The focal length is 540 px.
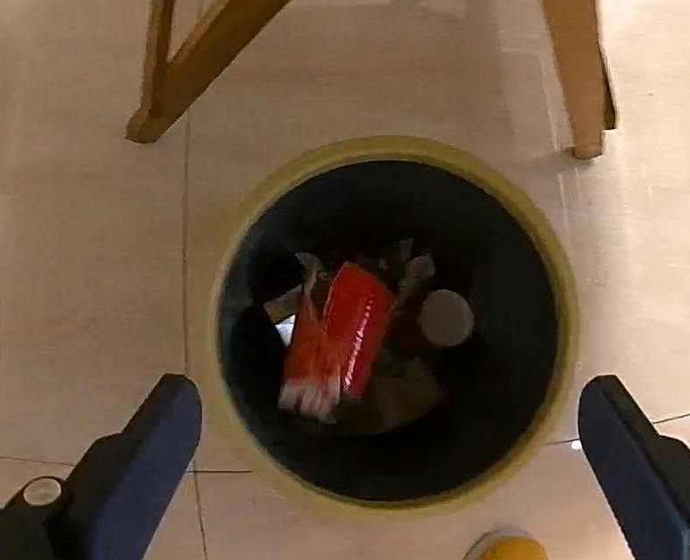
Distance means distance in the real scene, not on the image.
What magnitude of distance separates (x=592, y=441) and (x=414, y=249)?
0.383 metres

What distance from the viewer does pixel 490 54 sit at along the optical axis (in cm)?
59.4

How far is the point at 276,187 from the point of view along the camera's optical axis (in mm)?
311

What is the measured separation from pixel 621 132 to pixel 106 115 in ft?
2.036

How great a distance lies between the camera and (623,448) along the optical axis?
8.8 cm

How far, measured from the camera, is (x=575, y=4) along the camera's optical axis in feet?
0.885

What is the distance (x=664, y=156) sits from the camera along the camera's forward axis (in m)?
0.598

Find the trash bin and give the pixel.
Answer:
[394, 322]

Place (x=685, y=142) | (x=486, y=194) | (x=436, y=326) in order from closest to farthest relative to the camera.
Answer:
(x=486, y=194)
(x=436, y=326)
(x=685, y=142)

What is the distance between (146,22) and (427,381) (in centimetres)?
51.7

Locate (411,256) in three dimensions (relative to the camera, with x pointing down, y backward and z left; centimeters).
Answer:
(-2.1, -48.2, -5.9)

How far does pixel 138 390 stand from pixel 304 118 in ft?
1.120

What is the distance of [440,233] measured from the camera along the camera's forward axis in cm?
44.0

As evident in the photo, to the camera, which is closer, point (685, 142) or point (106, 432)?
point (106, 432)

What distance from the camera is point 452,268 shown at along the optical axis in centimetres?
48.2

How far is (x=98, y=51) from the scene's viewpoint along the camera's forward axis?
0.564 metres

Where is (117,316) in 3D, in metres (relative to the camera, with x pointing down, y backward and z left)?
(0.042, -0.540, 0.241)

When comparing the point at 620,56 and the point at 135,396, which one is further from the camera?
the point at 620,56
